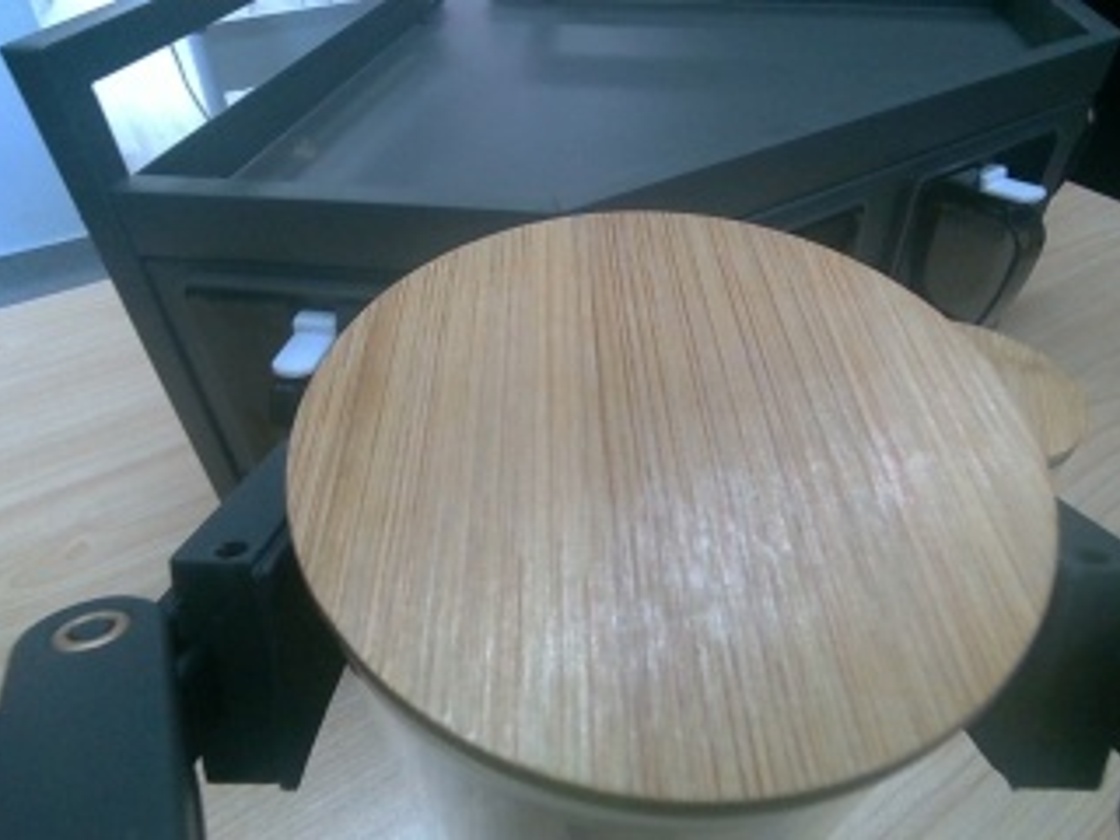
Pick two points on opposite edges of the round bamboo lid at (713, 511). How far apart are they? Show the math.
True size ≈ 6.0 cm
Endpoints: (287, 490), (1056, 529)
Size in pixels = √((1056 - 287)² + (529 - 490)²) = 770 px
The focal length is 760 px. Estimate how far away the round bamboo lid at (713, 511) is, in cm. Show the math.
Depth = focal length × true size / size in pixels = 760 × 6.0 / 770 = 5.9 cm
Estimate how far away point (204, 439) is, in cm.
26.3
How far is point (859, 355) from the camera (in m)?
0.070
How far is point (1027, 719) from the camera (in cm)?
7.4
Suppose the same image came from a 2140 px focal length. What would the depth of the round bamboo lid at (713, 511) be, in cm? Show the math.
Depth = focal length × true size / size in pixels = 2140 × 6.0 / 770 = 16.7 cm
